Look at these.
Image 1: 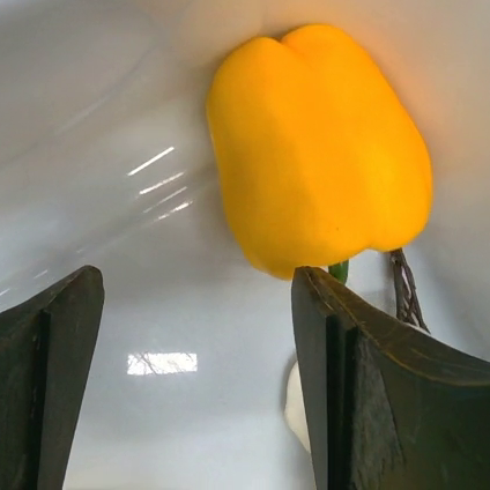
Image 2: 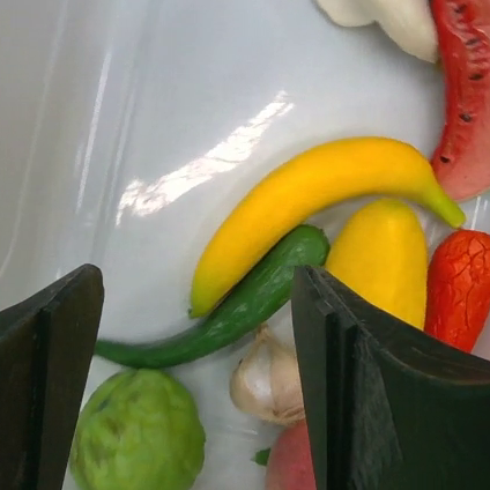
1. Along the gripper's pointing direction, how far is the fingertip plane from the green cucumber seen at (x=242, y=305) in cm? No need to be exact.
6
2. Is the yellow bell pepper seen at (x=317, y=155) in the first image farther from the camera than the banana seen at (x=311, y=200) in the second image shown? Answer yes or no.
No.
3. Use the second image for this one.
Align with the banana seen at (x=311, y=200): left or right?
right
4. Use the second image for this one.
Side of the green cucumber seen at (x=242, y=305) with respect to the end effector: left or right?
right
